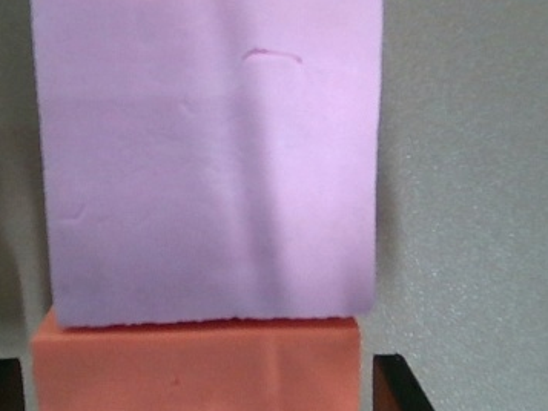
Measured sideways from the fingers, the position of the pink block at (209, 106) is 0.5 cm right.
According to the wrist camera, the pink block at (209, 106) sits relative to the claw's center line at 7.3 cm up.
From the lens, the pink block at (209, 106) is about 10.4 cm away.
